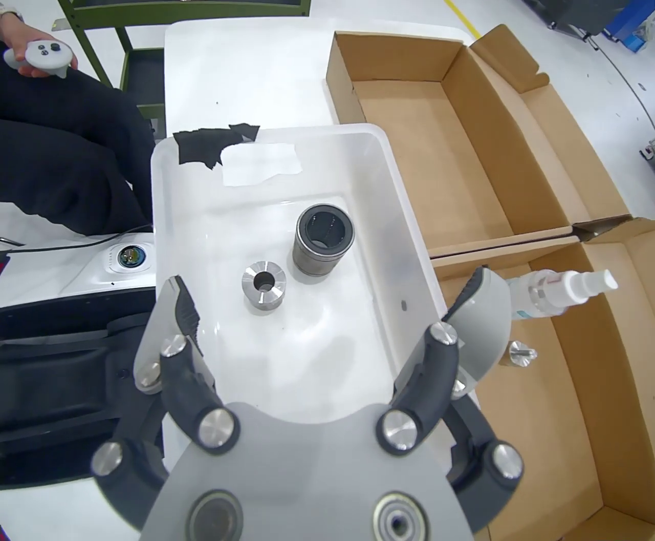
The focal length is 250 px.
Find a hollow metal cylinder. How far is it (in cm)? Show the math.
Location: (324, 230)
Endpoints: (318, 276), (329, 204)
Size in the image = √((329 - 318)² + (276 - 204)²) = 73 px
Real size ≈ 7.3 cm
Distance from the camera = focal length · real size / size in the image = 250 · 7.3 / 73 = 25.0 cm
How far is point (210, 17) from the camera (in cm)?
64.6
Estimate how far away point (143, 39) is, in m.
1.127
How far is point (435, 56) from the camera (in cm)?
35.5
